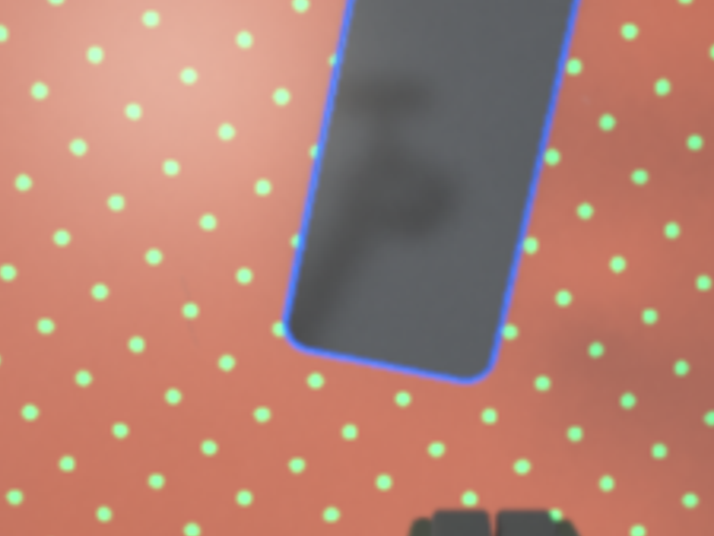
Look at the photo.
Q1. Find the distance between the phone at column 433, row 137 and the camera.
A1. That's 27.7 cm.

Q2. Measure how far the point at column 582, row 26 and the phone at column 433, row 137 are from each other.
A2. Around 6.0 cm, point to point.

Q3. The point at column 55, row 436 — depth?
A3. Roughly 30.7 cm from the viewpoint.

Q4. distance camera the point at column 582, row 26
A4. It's roughly 27.7 cm from the lens.

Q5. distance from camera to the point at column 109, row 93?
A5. It's roughly 28.5 cm from the lens.

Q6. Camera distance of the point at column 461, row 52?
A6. About 27.1 cm.

